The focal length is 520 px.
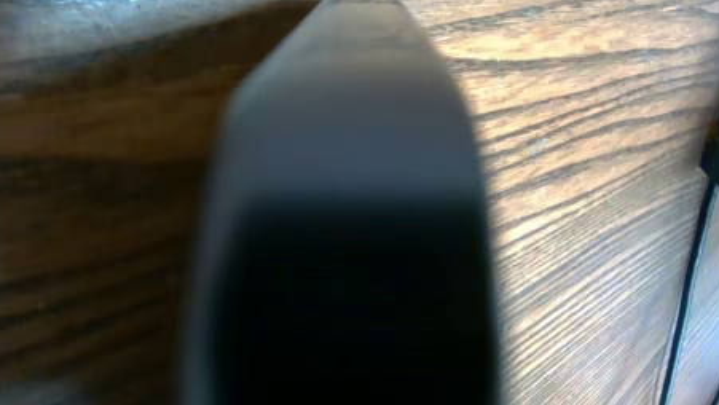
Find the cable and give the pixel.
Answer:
[678,337]

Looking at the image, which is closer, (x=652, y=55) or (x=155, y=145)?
(x=155, y=145)

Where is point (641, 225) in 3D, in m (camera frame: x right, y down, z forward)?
(0.107, 0.009, 0.193)

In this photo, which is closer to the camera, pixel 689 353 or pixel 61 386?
pixel 61 386

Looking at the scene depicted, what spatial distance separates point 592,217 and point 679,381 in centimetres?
9.0

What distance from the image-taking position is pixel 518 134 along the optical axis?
0.12 metres

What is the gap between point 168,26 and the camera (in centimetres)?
6.6

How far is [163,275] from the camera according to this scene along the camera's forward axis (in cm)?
7.7

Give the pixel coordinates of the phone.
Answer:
(338, 235)

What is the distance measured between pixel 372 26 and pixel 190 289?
0.05m

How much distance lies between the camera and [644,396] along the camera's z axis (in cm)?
9.0

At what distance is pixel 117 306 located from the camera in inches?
2.93

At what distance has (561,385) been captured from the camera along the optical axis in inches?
7.48

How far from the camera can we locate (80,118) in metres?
0.06

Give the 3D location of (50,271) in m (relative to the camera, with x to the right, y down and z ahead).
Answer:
(-0.039, 0.009, 0.067)

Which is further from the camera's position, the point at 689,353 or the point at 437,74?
the point at 689,353

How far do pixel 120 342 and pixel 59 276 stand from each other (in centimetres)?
1.4

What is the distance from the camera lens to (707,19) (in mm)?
173
